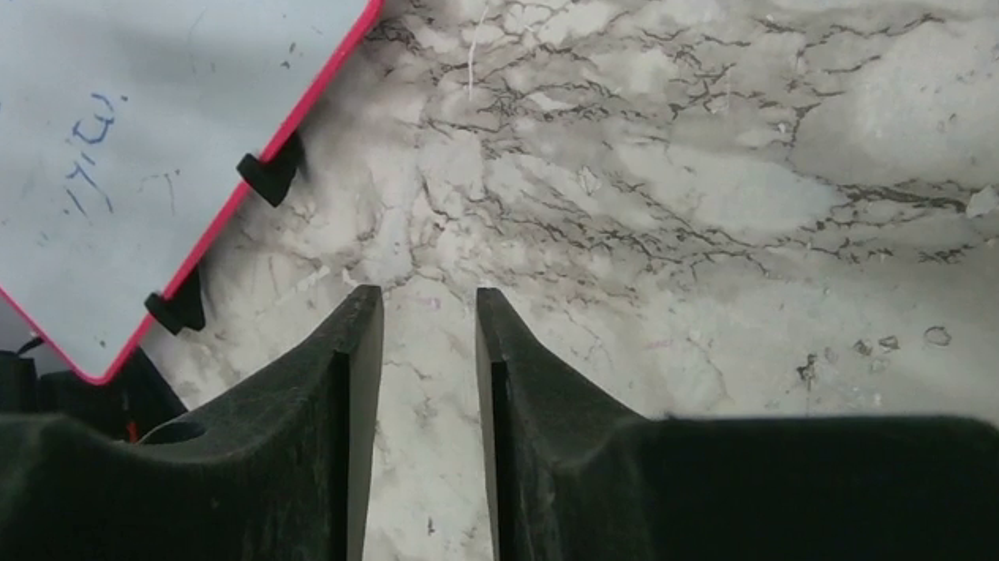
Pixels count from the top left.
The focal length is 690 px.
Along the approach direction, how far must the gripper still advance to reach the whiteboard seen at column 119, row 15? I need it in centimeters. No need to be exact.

~24cm

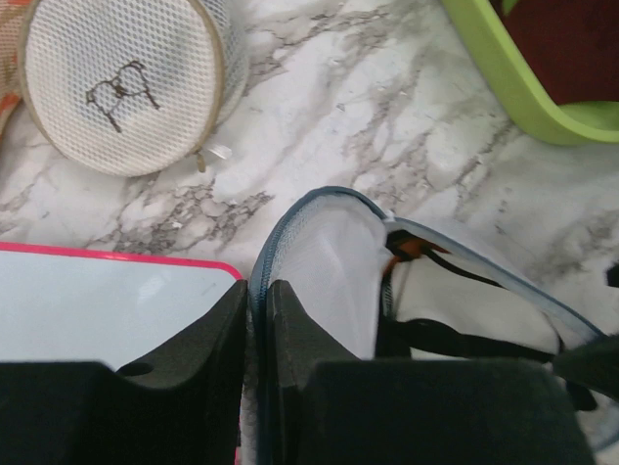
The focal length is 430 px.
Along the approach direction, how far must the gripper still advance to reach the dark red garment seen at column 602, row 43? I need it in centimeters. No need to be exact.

~25cm

